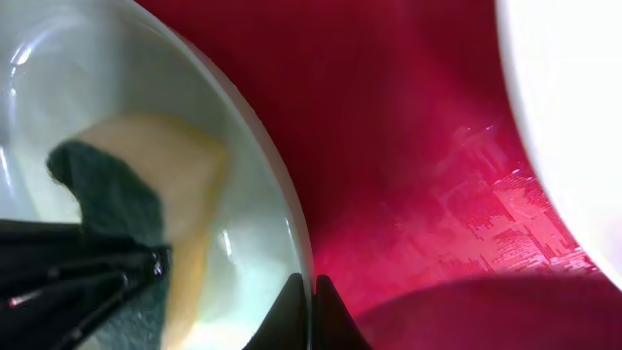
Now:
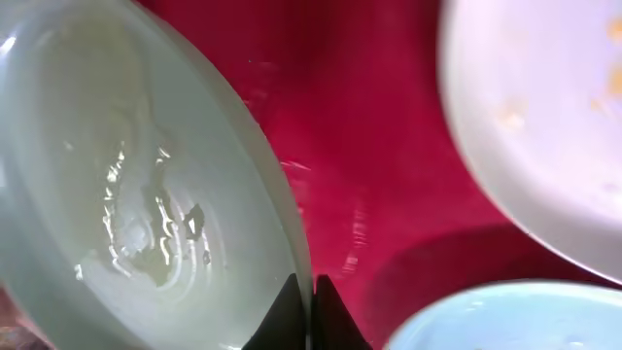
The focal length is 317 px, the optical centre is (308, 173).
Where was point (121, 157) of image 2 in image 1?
out of view
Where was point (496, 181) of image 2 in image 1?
[596, 209]
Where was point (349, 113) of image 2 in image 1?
[299, 76]
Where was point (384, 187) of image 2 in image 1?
[359, 206]
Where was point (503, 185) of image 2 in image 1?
[610, 217]
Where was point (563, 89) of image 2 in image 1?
out of view
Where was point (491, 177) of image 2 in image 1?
[587, 202]
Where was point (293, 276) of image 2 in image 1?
on the gripper
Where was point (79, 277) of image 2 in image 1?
out of view
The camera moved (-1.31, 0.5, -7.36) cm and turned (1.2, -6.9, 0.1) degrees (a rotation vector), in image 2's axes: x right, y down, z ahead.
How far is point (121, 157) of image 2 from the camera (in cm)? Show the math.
Same point in image 1: out of view, so can't triangulate
Estimated depth ≈ 12.3 cm
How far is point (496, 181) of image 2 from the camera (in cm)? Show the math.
Same point in image 1: (596, 209)
Lens distortion: small
Without the rotation = (596, 209) rotated by (-1.2, 6.9, -0.1) degrees = (676, 220)
Shift in x = 676 - 496 = 180 px
Pixels from centre = 676 - 308 = 368 px
Depth = (focal length × move right - pixels from centre × move ahead) / shift = (317 × (-1.31) - 368 × (-7.36)) / 180 = (-415.27 - (-2708.48)) / 180 = 2293.21 / 180 = 12.7 cm
